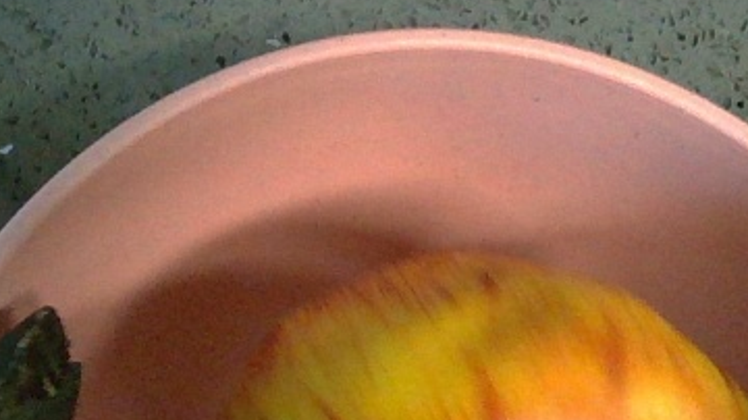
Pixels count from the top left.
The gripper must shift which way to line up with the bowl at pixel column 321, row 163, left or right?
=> Relative to my fingers, the bowl at pixel column 321, row 163 is on my left.
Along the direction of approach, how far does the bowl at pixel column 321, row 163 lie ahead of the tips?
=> The axial distance from the jaws to the bowl at pixel column 321, row 163 is 1.1 inches.
